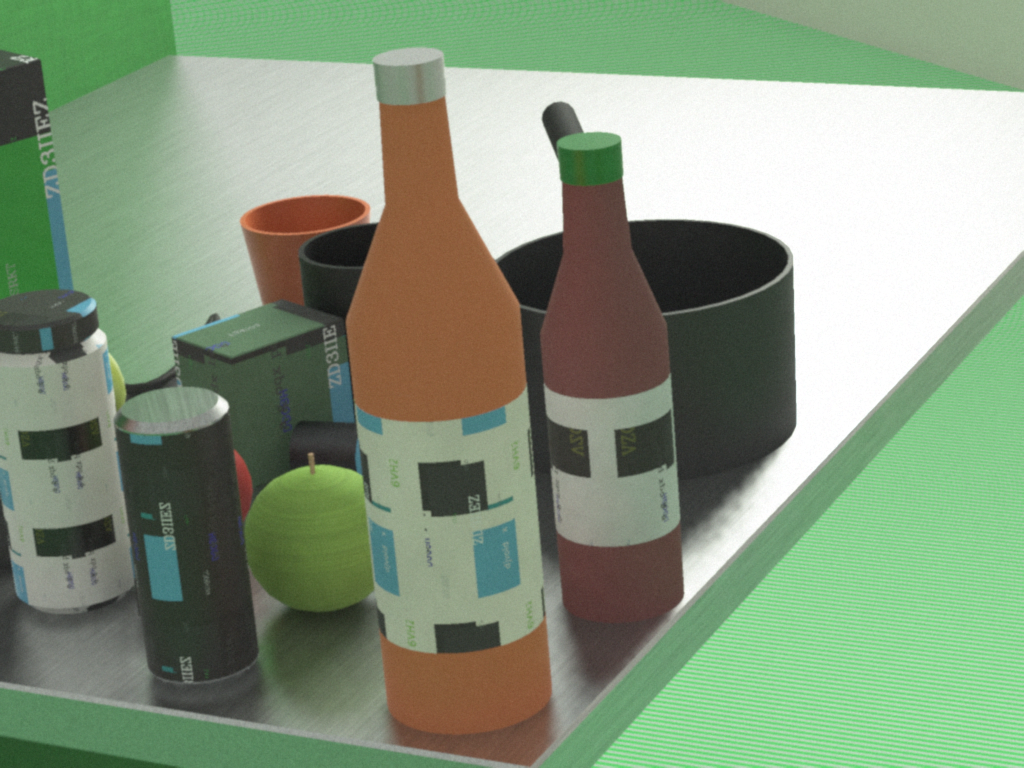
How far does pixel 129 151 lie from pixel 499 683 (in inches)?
41.75

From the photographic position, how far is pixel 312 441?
1574 mm

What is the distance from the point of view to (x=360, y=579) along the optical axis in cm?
140.6

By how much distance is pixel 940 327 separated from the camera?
5.712 ft

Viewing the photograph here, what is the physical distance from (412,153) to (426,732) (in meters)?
0.264

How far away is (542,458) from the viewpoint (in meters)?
1.574

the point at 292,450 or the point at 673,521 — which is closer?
the point at 673,521

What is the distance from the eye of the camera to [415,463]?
1.254 meters

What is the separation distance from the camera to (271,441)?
1.592 m

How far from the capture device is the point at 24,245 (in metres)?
1.718

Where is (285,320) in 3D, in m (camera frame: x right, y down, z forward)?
(-0.125, -0.035, 1.610)

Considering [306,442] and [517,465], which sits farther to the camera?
[306,442]

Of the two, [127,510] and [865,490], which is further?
[865,490]

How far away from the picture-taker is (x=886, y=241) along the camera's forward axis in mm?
1902

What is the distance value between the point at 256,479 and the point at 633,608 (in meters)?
0.286

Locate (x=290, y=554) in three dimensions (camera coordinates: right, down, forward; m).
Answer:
(-0.106, 0.082, 1.396)

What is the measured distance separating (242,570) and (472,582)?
138 mm
